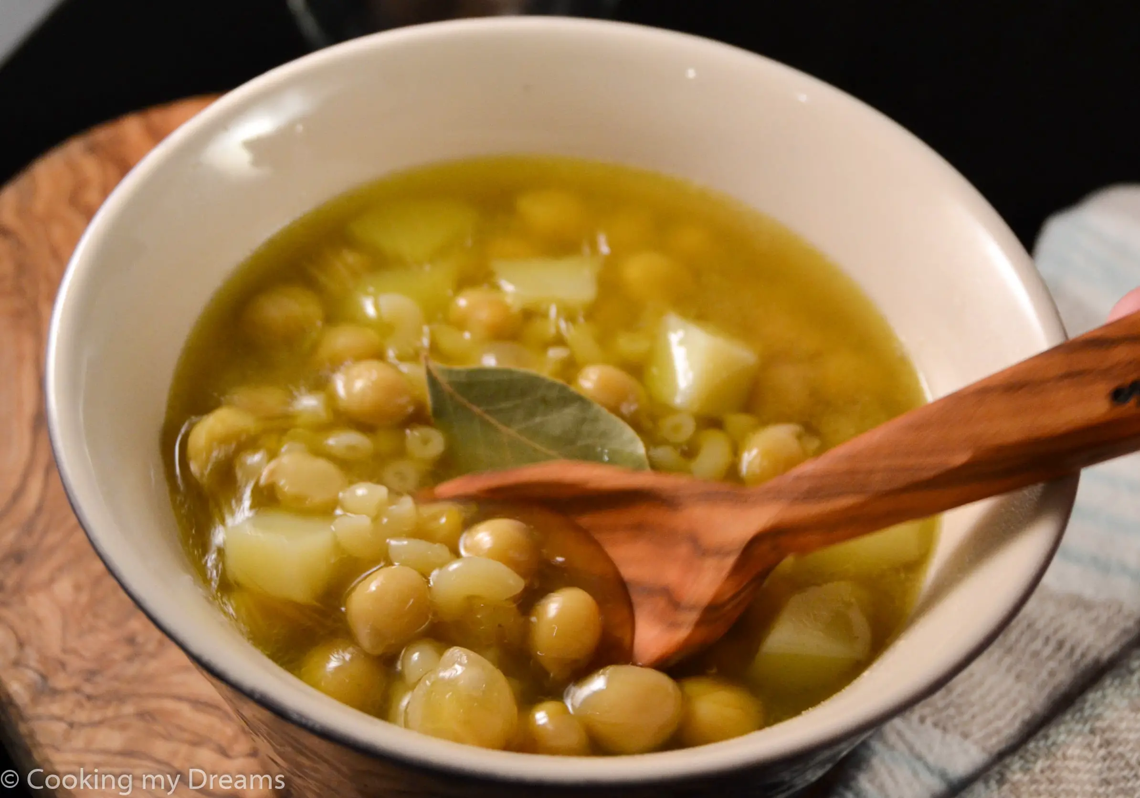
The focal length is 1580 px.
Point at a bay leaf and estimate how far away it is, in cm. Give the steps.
Position in the image: (524, 421)
Edge pixels: (431, 400), (643, 446)
Span in the image = √((643 − 431)² + (446 − 400)²) = 217 px
Physical span ≈ 3.6 cm
Distance from the camera = focal length × physical span ÷ span in the image = 1580 × 3.6 ÷ 217 = 26.2 cm
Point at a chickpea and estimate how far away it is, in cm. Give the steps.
Position in the image: (627, 708)
Edge pixels: (568, 702), (680, 714)
Span in the image = √((680 − 568)² + (714 − 702)²) = 113 px
Physical span ≈ 1.6 cm
Distance from the camera = focal length × physical span ÷ span in the image = 1580 × 1.6 ÷ 113 = 22.4 cm
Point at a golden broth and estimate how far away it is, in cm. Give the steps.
Position in the image: (556, 340)
Edge pixels: (169, 408), (933, 522)
Span in the image = √((933 − 169)² + (522 − 408)²) = 772 px
Physical span ≈ 13.5 cm
Distance from the camera = focal length × physical span ÷ span in the image = 1580 × 13.5 ÷ 772 = 27.6 cm
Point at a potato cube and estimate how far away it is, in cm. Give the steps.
Position in the image: (282, 554)
Edge pixels: (225, 545), (335, 563)
Span in the image = √((335 − 225)² + (563 − 545)²) = 111 px
Physical span ≈ 1.7 cm
Distance from the camera = focal length × physical span ÷ span in the image = 1580 × 1.7 ÷ 111 = 24.2 cm
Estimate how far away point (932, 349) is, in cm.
27.5
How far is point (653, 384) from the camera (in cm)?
28.1
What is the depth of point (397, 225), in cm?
29.8
